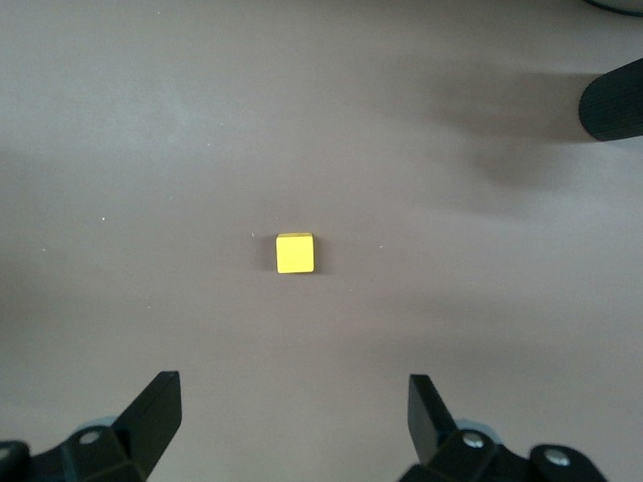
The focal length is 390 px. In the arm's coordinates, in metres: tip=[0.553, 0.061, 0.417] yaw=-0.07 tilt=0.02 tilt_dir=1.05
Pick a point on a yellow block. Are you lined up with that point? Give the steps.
Yellow block: at (295, 253)
Spot straight below the gripper: (311, 258)
Offset right in the image ≈ -0.022 m
Offset up in the image ≈ 0.008 m
Image right, in the arm's axes = (cos(yaw), sin(yaw)) = (cos(-0.07), sin(-0.07)) = (0.998, -0.070)
Image up, in the arm's axes = (-sin(yaw), cos(yaw)) = (0.070, 0.998)
Move = offset right × image right + offset up × image up = -0.022 × (0.998, -0.070) + 0.008 × (0.070, 0.998) = (-0.021, 0.010) m
New position = tip + move = (0.553, 0.061) + (-0.021, 0.010) = (0.532, 0.071) m
Distance to move = √((-0.021)² + 0.010²) = 0.023 m
Lined up (within 0.02 m)? 0.023 ≥ 0.02, so no
